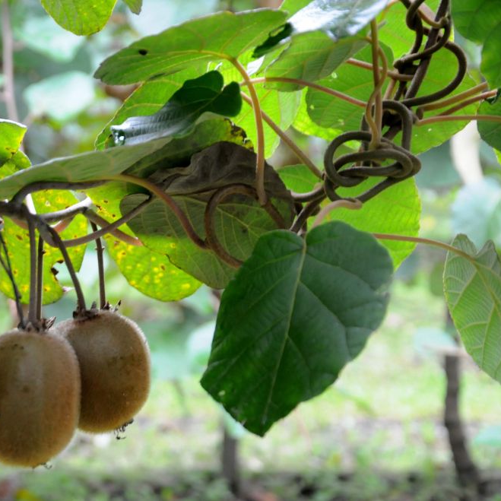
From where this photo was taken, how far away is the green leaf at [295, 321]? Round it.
Approximately 53cm
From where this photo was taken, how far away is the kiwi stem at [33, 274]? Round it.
Approximately 54cm
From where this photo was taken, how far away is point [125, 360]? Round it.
Approximately 59cm
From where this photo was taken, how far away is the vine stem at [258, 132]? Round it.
Approximately 58cm
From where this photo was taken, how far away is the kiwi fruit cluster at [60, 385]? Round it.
Approximately 54cm
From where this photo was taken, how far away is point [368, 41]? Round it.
Approximately 56cm
